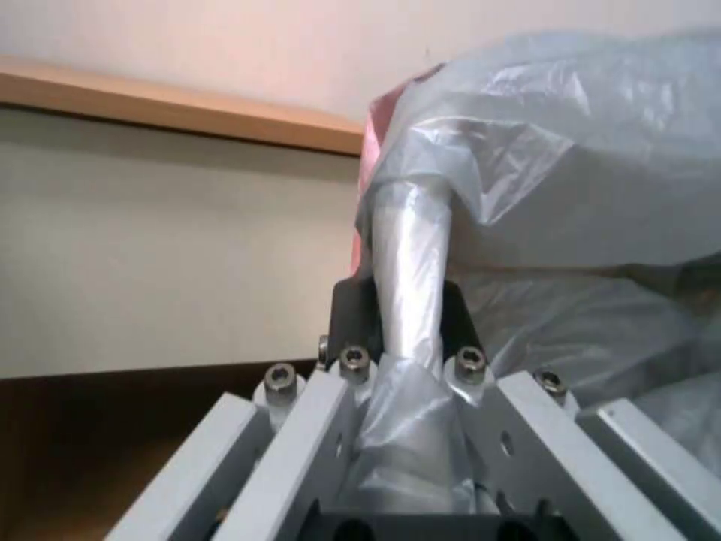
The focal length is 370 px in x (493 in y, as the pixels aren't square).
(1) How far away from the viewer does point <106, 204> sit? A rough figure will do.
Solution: 24cm
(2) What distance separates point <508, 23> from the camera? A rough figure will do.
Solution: 67cm
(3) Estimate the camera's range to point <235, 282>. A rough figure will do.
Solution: 29cm
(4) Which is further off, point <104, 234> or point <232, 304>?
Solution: point <232, 304>
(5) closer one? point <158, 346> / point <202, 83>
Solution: point <158, 346>
